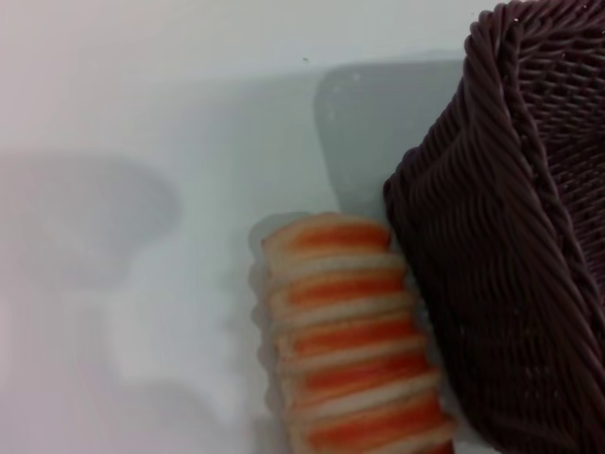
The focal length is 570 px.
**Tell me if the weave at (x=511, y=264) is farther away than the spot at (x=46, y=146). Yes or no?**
no

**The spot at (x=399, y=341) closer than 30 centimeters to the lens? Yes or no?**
yes

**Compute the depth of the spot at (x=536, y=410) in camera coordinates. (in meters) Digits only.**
0.186

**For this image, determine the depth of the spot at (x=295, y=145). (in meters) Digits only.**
0.251

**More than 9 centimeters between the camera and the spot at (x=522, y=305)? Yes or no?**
yes

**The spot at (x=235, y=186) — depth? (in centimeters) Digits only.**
23.2

